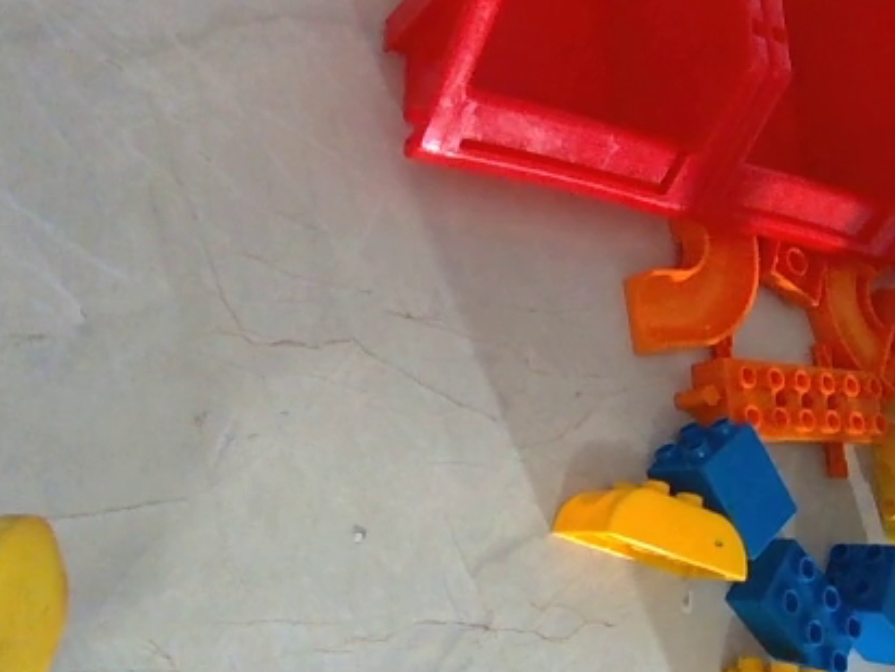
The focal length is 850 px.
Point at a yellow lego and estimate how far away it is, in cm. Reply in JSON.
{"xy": [638, 523], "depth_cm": 28.0}
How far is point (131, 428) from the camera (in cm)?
23.8
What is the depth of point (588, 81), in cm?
36.4
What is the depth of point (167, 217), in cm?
26.0
